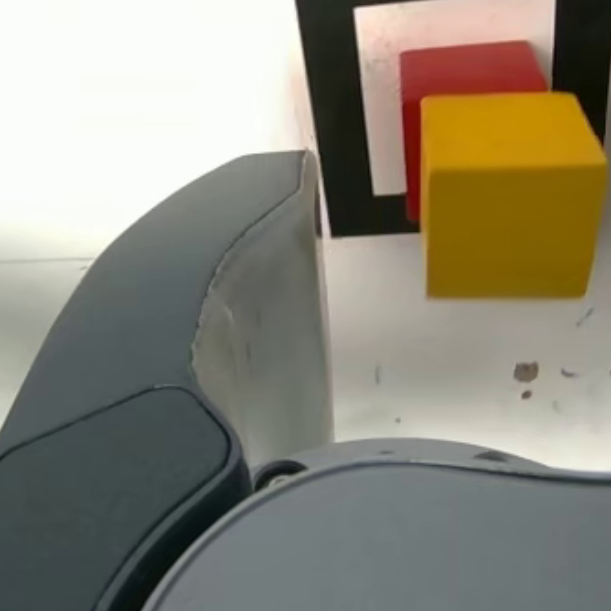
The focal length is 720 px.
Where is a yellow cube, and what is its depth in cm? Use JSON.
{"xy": [514, 163], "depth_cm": 16.2}
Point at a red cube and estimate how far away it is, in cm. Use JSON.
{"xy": [478, 68], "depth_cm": 21.2}
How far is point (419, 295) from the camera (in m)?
0.289
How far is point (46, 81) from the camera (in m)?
0.249
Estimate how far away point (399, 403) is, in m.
0.327
